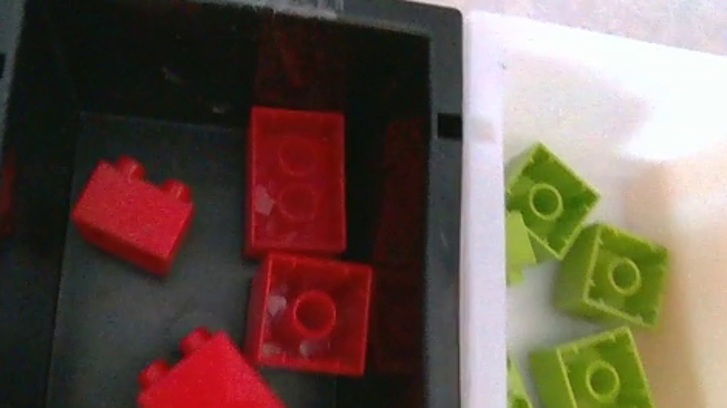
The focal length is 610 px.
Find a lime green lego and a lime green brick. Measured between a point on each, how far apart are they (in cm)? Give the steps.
Lime green lego: pixel (591, 385), depth ≈ 22.1 cm
Lime green brick: pixel (613, 272), depth ≈ 23.0 cm
Offset in the image plane ≈ 4.3 cm
Depth offset = 23.0 - 22.1 = 0.9 cm
Distance = sqrt(offset in the image plane^2 + depth offset^2) = sqrt(4.3^2 + 0.9^2) = 4.4 cm
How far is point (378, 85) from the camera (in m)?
0.181
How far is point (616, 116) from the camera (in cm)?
19.8
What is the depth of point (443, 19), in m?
0.162
